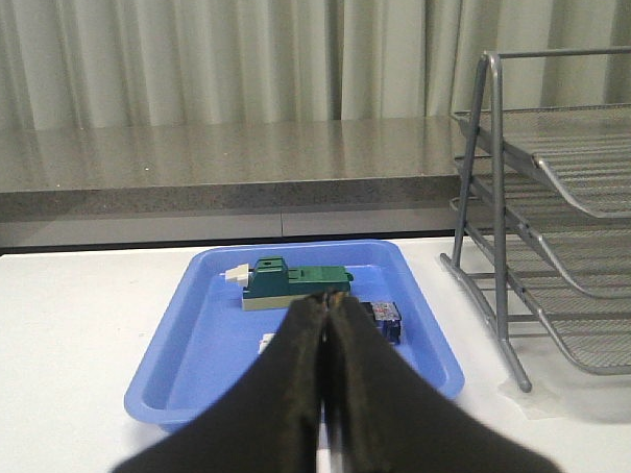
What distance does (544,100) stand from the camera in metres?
1.269

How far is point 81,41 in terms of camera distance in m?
1.215

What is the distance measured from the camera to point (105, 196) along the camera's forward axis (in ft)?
2.422

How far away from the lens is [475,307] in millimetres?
563

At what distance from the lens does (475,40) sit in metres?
1.211

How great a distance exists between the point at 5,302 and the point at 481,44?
1119 millimetres

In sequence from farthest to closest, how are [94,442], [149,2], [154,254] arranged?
1. [149,2]
2. [154,254]
3. [94,442]

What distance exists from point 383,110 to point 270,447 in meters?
1.269

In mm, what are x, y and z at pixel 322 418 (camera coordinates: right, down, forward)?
(2, 41, 118)

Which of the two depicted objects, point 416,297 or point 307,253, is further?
point 307,253

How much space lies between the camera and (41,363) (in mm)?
505

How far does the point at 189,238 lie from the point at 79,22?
29.58 inches

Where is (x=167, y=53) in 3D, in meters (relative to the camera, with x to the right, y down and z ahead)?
(-0.361, -0.447, 1.243)

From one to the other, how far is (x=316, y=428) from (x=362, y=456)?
19mm

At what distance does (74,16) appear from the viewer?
1.199 metres

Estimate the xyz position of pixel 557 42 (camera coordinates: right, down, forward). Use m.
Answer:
(0.592, -0.476, 1.232)

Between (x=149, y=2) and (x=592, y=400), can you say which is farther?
(x=149, y=2)

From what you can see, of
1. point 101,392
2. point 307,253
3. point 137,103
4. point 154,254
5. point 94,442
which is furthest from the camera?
point 137,103

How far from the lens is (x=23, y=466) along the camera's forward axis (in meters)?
0.383

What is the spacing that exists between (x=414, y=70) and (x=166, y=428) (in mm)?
1052

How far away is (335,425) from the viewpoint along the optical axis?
92 mm

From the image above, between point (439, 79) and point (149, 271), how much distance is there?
877 millimetres

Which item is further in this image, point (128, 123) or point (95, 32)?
point (128, 123)
